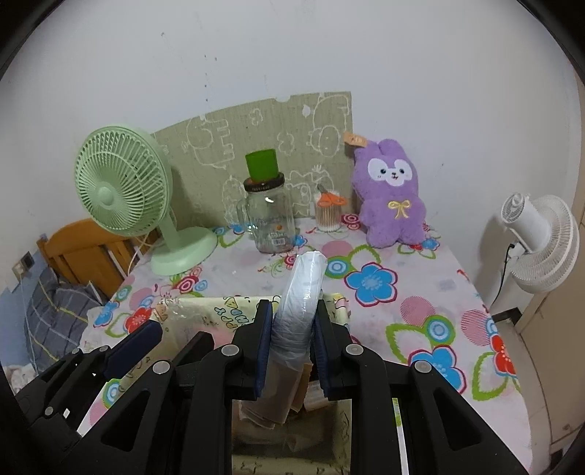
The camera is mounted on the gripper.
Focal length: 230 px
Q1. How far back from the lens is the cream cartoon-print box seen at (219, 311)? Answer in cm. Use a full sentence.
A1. In this image, the depth of the cream cartoon-print box seen at (219, 311) is roughly 20.7 cm.

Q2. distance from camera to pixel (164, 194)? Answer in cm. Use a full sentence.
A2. Seen from the camera, pixel (164, 194) lies at a depth of 31.5 cm.

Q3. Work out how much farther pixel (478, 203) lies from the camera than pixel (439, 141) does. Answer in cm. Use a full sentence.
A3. The depth offset of pixel (478, 203) relative to pixel (439, 141) is 6.9 cm.

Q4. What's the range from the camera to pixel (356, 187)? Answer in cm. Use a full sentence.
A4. Along the camera's viewing axis, pixel (356, 187) is 40.7 cm out.

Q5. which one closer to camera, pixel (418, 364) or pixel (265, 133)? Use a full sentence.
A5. Comparing pixel (418, 364) with pixel (265, 133), the nearer to the camera is pixel (418, 364).

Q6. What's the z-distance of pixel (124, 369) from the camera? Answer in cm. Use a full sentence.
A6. The depth of pixel (124, 369) is 9.4 cm.

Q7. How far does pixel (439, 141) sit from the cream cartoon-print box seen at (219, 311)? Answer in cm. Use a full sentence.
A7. The estimated distance from pixel (439, 141) to the cream cartoon-print box seen at (219, 311) is 54.8 cm.

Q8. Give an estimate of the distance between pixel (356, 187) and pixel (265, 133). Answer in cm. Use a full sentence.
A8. From pixel (356, 187) to pixel (265, 133) it is 21.8 cm.

